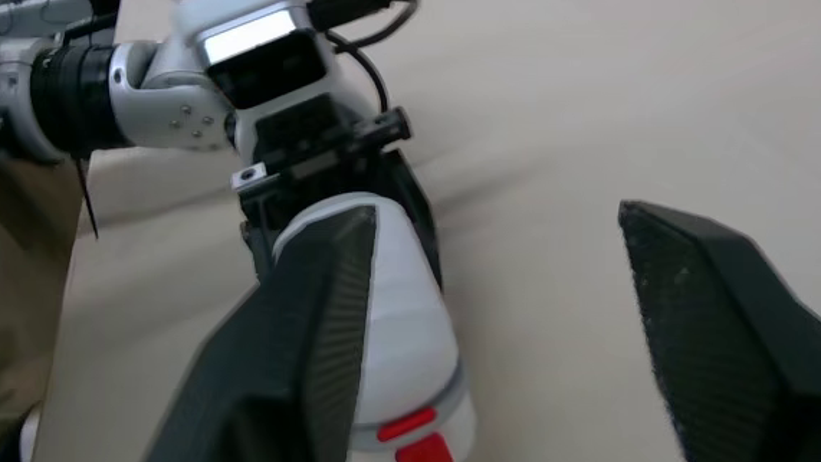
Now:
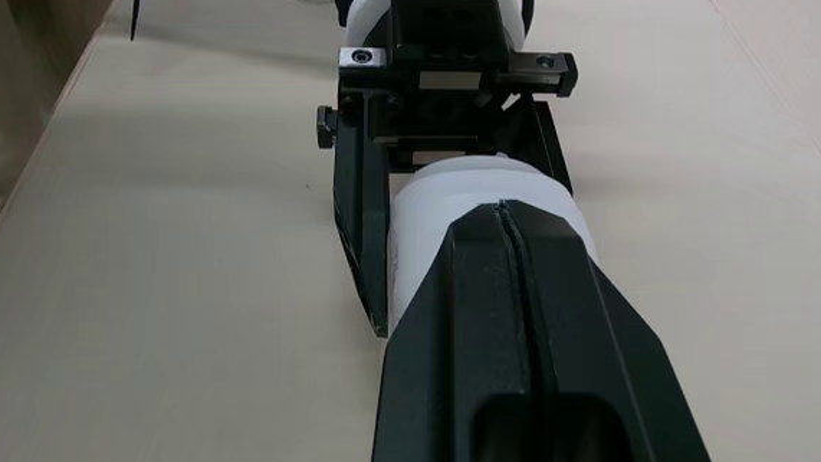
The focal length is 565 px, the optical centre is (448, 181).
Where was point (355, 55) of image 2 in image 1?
[244, 175]
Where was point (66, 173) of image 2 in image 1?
[84, 353]
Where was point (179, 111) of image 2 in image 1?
[153, 271]
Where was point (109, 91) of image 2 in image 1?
[97, 279]
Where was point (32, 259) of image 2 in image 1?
[80, 425]
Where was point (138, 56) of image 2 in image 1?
[109, 244]
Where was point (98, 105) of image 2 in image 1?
[92, 293]
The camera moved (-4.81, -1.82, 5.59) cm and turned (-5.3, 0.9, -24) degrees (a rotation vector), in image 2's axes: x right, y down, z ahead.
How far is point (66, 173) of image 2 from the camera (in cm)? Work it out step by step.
Match in image 1: (84, 353)
Lens distortion: small
Without the rotation = (84, 353) rotated by (5.3, -0.9, 24) degrees = (48, 137)
Parallax in y = 137 - 173 = -36 px
Pixels from centre = 137 - 181 = -44 px
Depth = (focal length × move down - pixels from centre × move ahead) / parallax = (565 × (-1.82) - (-44) × 5.59) / (-36) = (-1028.3 - (-245.96)) / (-36) = -782.34 / (-36) = 21.7 cm
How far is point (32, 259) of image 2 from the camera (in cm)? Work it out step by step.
Match in image 1: (80, 425)
Lens distortion: small
Without the rotation = (80, 425) rotated by (5.3, -0.9, 24) degrees = (19, 201)
Parallax in y = 201 - 259 = -58 px
Pixels from centre = 201 - 181 = 20 px
Depth = (focal length × move down - pixels from centre × move ahead) / parallax = (565 × (-1.82) - 20 × 5.59) / (-58) = (-1028.3 - 111.8) / (-58) = -1140.1 / (-58) = 19.7 cm
